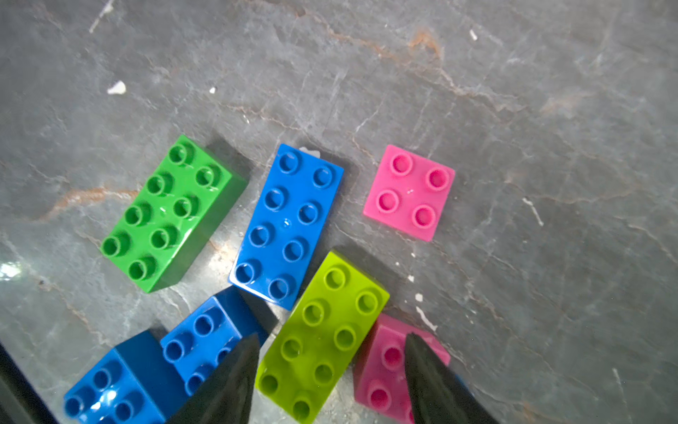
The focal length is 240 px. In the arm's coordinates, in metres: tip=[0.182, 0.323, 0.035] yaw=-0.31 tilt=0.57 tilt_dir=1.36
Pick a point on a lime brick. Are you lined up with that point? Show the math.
Lime brick: pixel (320, 322)
Spot straight below the gripper: (335, 339)
Error right in the picture ≈ -0.007 m
Error up in the picture ≈ 0.007 m
Picture right, in the arm's axes = (cos(yaw), sin(yaw)) = (cos(-0.31), sin(-0.31)) = (0.952, -0.305)
Picture up, in the arm's axes = (-sin(yaw), cos(yaw)) = (0.305, 0.952)
Move = error right * picture right + error up * picture up = -0.007 * (0.952, -0.305) + 0.007 * (0.305, 0.952) = (-0.005, 0.009) m
Target = tip + move = (0.182, 0.323) + (-0.005, 0.009) = (0.177, 0.332) m
Length of the move = sqrt((-0.005)^2 + 0.009^2) = 0.010 m
Lined up (within 0.02 m)? 0.010 < 0.02, so yes
